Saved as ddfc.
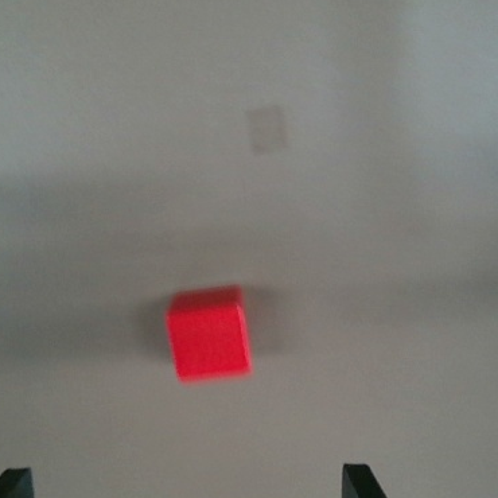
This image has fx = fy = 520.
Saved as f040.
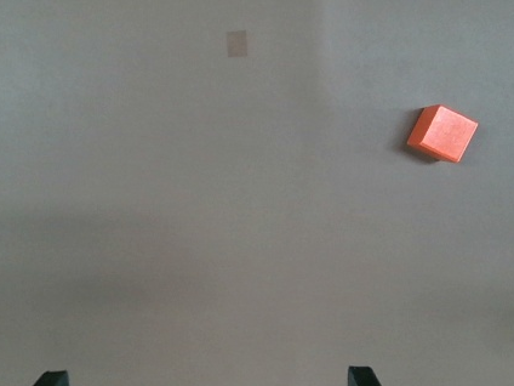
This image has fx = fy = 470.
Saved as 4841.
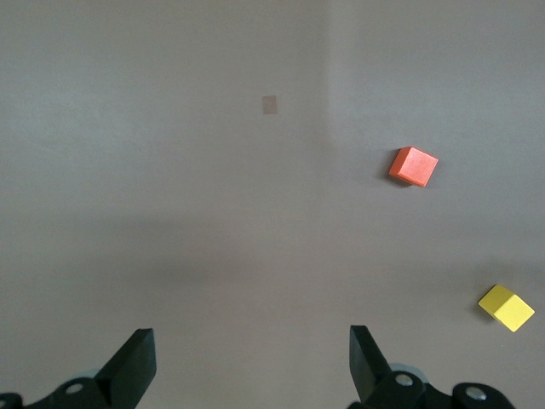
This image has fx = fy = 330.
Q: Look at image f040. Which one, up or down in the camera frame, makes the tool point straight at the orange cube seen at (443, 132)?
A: up
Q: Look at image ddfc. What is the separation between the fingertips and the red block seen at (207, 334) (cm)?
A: ~16.8 centimetres
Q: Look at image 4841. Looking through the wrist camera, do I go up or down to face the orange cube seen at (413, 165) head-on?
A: up
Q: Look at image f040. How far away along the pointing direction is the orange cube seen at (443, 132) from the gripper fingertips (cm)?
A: ~36.5 centimetres
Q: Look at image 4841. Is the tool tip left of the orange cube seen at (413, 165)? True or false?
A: true
